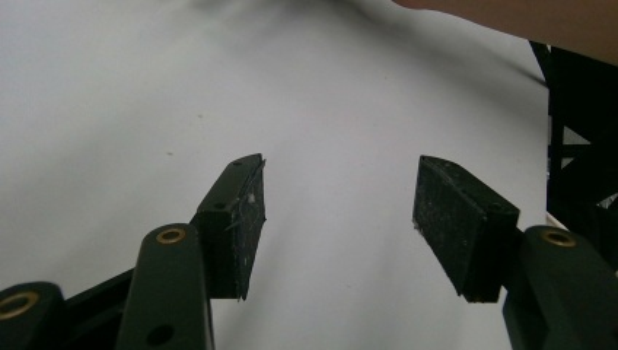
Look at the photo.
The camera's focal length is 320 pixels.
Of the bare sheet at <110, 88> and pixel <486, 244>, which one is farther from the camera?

the bare sheet at <110, 88>

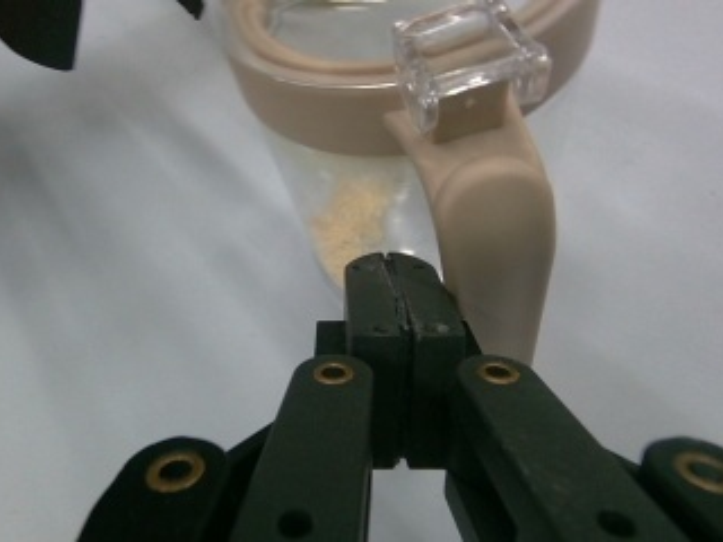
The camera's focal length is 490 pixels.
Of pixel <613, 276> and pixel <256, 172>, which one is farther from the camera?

pixel <256, 172>

